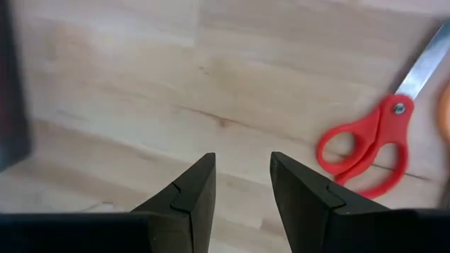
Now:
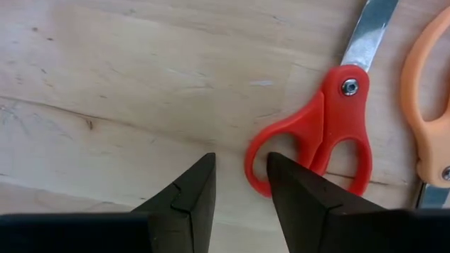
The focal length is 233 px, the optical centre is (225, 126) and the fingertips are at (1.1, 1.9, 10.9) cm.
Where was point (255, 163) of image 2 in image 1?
[323, 152]
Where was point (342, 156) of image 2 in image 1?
[388, 154]
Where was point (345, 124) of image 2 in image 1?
[392, 132]
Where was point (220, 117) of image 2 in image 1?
[303, 122]
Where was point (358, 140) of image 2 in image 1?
[401, 145]
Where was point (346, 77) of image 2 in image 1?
[397, 102]
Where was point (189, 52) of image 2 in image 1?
[289, 84]
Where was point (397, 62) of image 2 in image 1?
[436, 96]
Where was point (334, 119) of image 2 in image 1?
[384, 128]
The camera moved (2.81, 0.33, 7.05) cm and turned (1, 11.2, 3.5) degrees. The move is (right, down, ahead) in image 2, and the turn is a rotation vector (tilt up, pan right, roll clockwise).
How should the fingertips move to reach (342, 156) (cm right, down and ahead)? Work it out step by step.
Same point in image 1: (388, 154)
Lens distortion: small, but the shift is too small to rely on once the turn is undone
Estimated depth: about 11.4 cm
Right of the camera = (x - centre x) * depth / focal length = (342 - 225) * 11.4 / 233 = 5.7 cm
Down from the camera = (y - centre y) * depth / focal length = (156 - 126) * 11.4 / 233 = 1.5 cm
From the fingertips = (right, down, depth) - fingertips = (5.7, 1.5, 11.4) - (1.1, 1.9, 10.9) = (4.6, -0.4, 0.5) cm
Between the fingers? maybe
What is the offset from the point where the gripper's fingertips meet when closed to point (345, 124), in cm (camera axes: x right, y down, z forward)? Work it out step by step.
Same point in image 1: (392, 132)
Lens distortion: small, but the shift is too small to rely on once the turn is undone
Estimated depth: about 10.2 cm
Right of the camera = (x - centre x) * depth / focal length = (345 - 225) * 10.2 / 233 = 5.3 cm
Down from the camera = (y - centre y) * depth / focal length = (124 - 126) * 10.2 / 233 = -0.1 cm
From the fingertips = (right, down, depth) - fingertips = (5.3, -0.1, 10.2) - (1.1, 1.9, 10.9) = (4.2, -2.0, -0.7) cm
Between the fingers? no
